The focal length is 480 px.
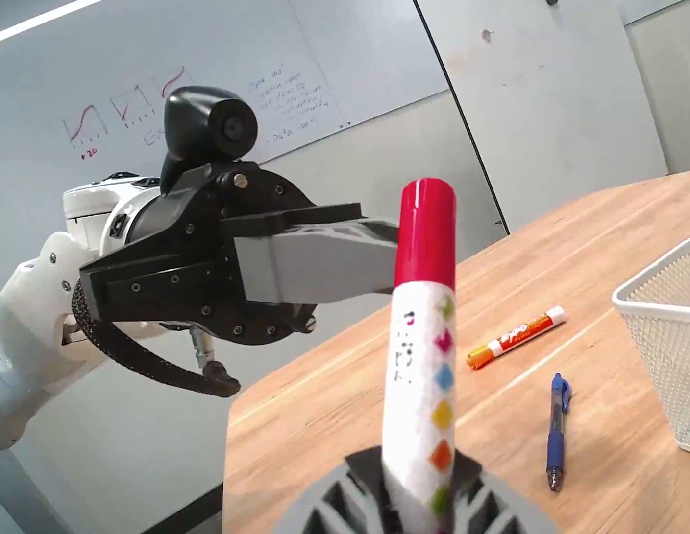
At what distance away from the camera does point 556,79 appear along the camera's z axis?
2232 mm

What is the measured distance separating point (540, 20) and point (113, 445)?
8.785 feet

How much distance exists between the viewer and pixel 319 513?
8.7cm

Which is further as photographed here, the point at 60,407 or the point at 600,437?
the point at 60,407

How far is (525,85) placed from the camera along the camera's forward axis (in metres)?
2.172

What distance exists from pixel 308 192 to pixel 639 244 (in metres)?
1.651

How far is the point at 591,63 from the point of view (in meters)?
2.302

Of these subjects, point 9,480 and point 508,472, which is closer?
point 508,472

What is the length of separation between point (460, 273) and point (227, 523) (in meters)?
0.620

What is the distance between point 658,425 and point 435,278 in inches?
10.33

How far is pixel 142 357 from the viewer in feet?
0.655

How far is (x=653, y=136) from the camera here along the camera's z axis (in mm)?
2448

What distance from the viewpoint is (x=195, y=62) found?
1.975 metres

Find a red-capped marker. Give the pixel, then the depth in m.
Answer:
[421,352], 0.112 m

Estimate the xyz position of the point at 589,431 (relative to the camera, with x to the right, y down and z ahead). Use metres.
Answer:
(0.174, 0.115, 0.308)

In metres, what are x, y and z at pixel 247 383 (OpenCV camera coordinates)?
(-0.435, 0.486, 2.065)

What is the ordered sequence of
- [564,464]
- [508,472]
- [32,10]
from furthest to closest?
1. [32,10]
2. [508,472]
3. [564,464]

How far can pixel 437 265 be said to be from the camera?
122mm
